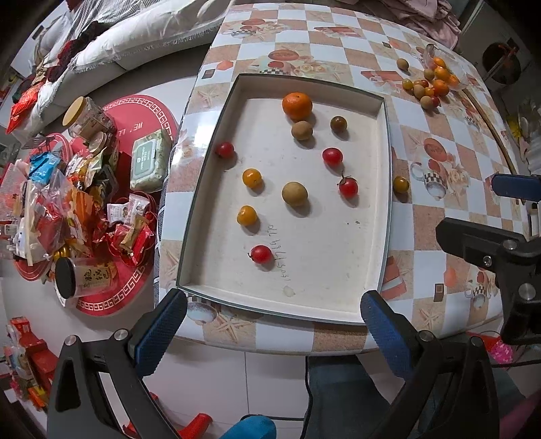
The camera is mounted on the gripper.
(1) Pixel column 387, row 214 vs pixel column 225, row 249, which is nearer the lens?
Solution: pixel column 387, row 214
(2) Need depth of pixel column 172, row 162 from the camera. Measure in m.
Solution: 0.255
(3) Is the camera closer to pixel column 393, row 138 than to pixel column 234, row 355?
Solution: yes
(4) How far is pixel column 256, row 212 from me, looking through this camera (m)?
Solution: 0.224
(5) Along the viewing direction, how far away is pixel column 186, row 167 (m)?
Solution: 0.252
